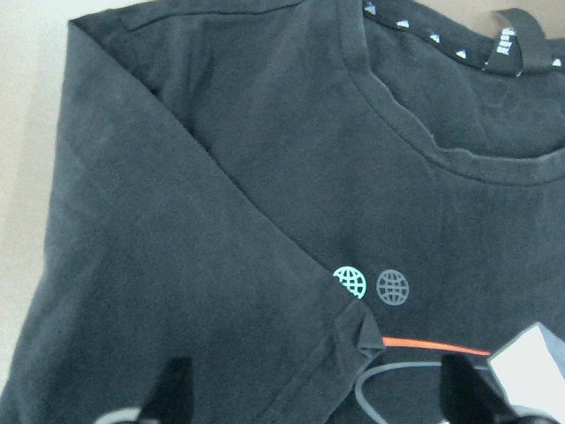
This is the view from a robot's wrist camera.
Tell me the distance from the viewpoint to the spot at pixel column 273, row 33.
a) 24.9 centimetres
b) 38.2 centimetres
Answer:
a
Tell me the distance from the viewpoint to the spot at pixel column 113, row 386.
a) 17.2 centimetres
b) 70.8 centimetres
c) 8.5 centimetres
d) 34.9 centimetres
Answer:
a
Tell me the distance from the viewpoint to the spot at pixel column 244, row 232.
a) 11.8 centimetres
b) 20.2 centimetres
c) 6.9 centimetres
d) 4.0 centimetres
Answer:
b
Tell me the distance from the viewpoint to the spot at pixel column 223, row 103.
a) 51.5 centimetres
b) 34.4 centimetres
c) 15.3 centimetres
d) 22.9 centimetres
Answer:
d
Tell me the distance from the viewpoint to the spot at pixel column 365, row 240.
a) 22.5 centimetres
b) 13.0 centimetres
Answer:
a
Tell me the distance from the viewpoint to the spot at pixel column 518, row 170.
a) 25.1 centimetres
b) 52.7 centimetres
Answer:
a
